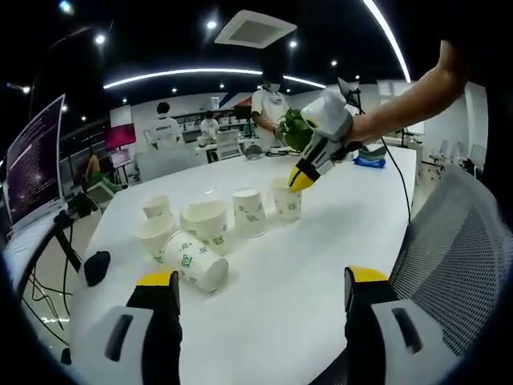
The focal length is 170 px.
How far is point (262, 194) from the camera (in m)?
0.54
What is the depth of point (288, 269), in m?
0.24
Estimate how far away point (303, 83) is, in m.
5.11
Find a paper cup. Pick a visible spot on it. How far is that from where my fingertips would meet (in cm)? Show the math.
Where the fingertips would meet: pixel (257, 257), depth: about 12.4 cm
Paper cup: pixel (287, 200), depth: about 35.0 cm
Forward = object depth - fingertip depth = 35.0 - 12.4 = 22.6 cm
Right of the fingertips: about 5.8 cm
Down from the fingertips: about -3.2 cm
Distance = sqrt(forward^2 + right^2 + down^2) = sqrt(22.6^2 + 5.8^2 + (-3.2)^2) = 23.6 cm
